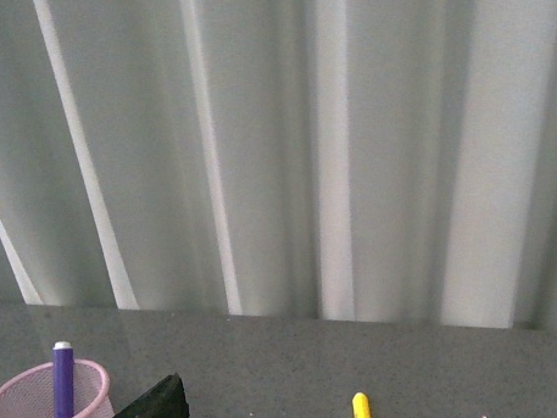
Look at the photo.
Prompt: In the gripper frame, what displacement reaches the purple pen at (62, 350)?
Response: 24 cm left, then 18 cm down, then 24 cm forward

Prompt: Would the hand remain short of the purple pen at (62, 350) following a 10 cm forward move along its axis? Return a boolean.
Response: true

